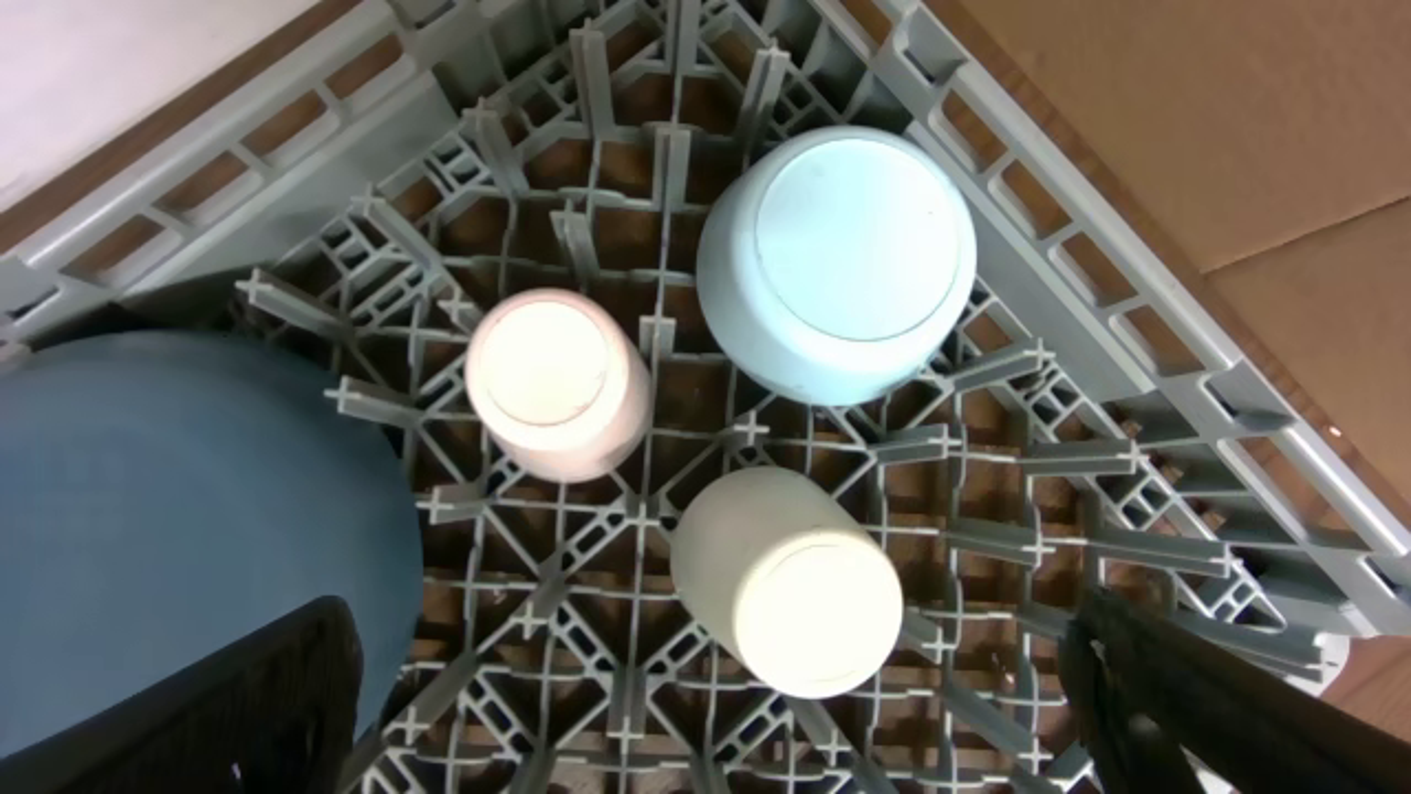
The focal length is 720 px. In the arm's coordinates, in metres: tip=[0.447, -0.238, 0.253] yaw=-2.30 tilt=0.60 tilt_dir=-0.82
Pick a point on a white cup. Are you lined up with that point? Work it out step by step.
White cup: at (785, 581)
Going straight down, the gripper lands at: (668, 557)
Gap right in the image ~ 0.035 m
Gap up in the image ~ -0.002 m
Image right, in the arm's axes = (cos(yaw), sin(yaw)) = (cos(-2.30), sin(-2.30)) = (-0.666, -0.746)
Image up, in the arm's axes = (-sin(yaw), cos(yaw)) = (0.746, -0.666)
Move = gap right * image right + gap up * image up = 0.035 * (-0.666, -0.746) + (-0.002) * (0.746, -0.666) = (-0.025, -0.025) m
New position = tip + move = (0.447, -0.238) + (-0.025, -0.025) = (0.422, -0.263) m
Length of the move = sqrt((-0.025)**2 + (-0.025)**2) = 0.035 m
Lined up (within 0.02 m)? 0.035 >= 0.02, so no
